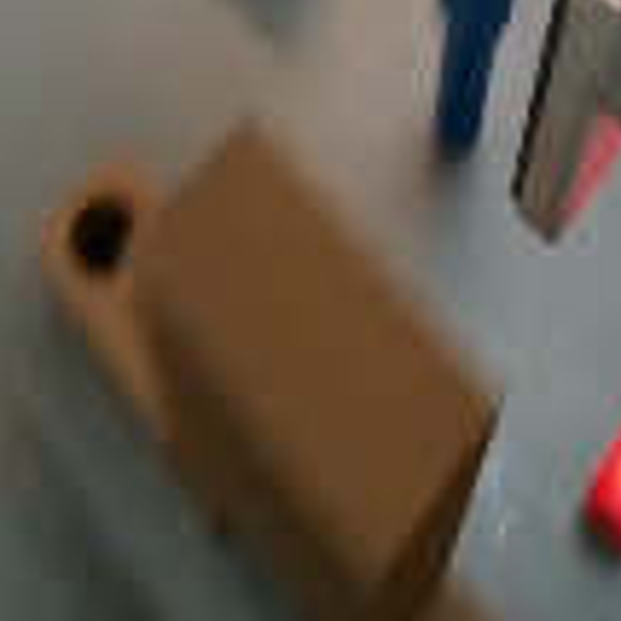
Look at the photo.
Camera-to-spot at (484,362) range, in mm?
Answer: roughly 257 mm
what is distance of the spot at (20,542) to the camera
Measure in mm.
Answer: roughly 216 mm
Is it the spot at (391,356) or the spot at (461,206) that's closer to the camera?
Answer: the spot at (391,356)
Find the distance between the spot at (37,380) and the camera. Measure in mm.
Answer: roughly 256 mm
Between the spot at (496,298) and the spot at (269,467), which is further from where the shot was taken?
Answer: the spot at (496,298)
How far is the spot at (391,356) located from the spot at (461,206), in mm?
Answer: roughly 133 mm
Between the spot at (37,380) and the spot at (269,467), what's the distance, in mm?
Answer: roughly 125 mm
